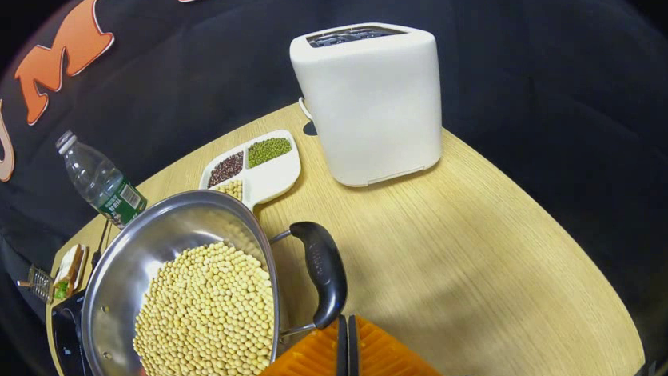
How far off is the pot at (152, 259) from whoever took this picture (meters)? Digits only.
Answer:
0.239
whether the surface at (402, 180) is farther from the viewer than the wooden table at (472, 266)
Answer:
yes
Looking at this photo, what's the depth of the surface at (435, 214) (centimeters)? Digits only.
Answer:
21.7
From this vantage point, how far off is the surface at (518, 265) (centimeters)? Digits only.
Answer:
15.5
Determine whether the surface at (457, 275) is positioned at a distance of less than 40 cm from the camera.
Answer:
yes
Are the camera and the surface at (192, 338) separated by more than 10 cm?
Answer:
yes
